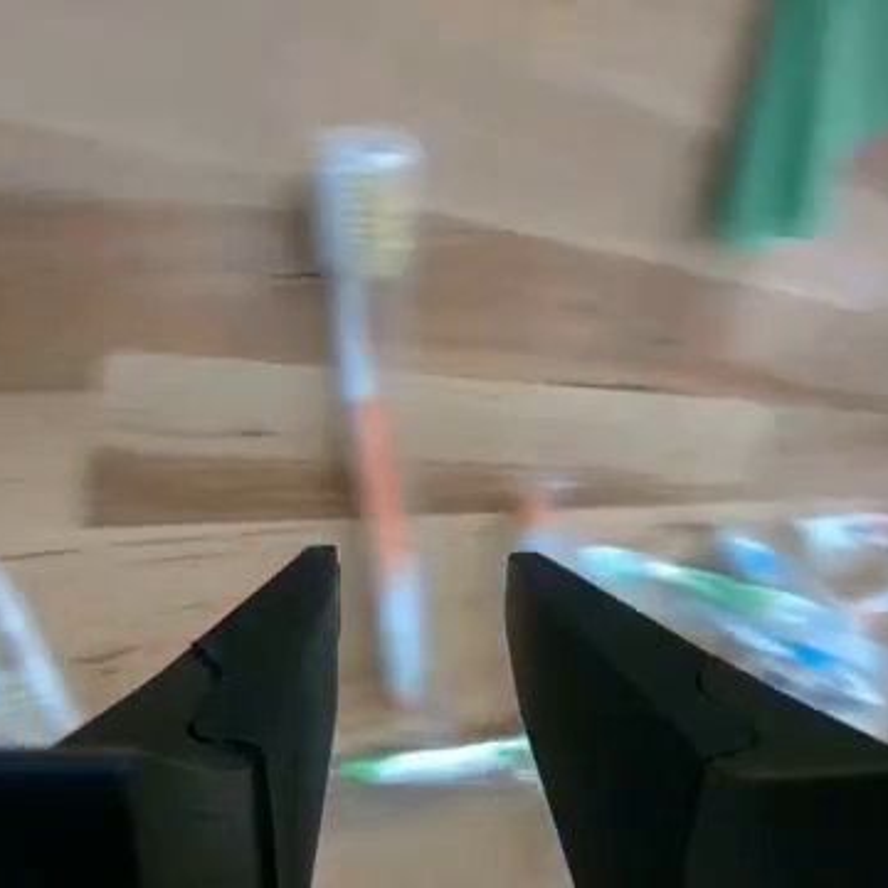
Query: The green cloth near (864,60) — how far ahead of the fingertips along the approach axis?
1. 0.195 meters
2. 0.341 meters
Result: 1
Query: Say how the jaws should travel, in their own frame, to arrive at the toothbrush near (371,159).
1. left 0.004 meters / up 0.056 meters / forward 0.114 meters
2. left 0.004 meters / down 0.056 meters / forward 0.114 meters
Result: 1
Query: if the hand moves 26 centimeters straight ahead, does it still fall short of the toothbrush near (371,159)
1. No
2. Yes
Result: 1
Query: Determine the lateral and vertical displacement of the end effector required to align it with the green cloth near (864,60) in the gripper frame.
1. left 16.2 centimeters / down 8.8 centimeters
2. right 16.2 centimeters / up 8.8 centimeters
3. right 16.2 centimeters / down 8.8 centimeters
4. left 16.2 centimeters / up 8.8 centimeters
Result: 2
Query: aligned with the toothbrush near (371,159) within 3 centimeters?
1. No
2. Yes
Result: 1
